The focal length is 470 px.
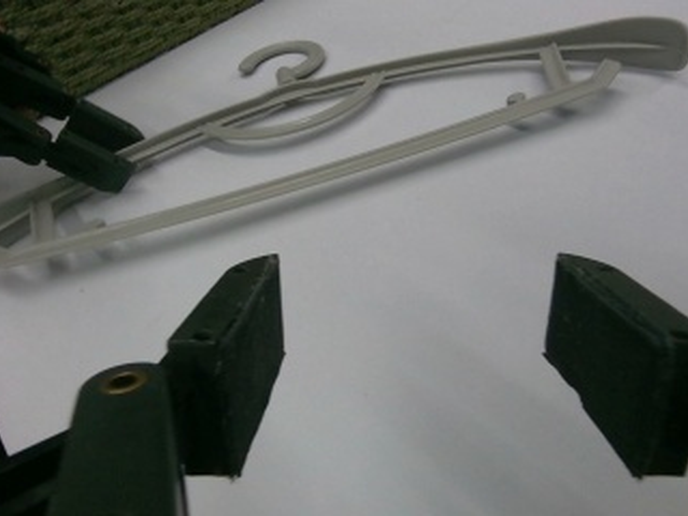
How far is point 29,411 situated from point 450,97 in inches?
10.17

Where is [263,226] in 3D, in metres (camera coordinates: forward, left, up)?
(0.236, 0.040, 0.016)

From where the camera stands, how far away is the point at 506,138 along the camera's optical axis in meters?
0.238

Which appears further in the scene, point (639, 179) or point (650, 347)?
point (639, 179)

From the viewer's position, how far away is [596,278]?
0.084 m

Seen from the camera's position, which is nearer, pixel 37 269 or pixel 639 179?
pixel 639 179

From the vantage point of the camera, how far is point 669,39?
24.0 cm

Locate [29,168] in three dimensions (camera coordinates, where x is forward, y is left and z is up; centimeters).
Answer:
(32.7, 21.1, 6.0)

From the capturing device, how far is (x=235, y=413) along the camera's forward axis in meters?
0.074

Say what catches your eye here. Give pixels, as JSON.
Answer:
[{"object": "whole hanger", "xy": [351, 170]}]

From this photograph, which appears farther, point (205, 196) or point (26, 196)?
point (26, 196)

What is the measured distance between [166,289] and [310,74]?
0.625ft

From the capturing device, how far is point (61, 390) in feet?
0.654

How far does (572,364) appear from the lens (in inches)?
3.49

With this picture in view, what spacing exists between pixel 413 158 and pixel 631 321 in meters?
0.185

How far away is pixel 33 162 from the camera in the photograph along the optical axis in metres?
0.251

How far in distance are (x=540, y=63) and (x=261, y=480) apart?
0.886 feet

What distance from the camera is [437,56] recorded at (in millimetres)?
296
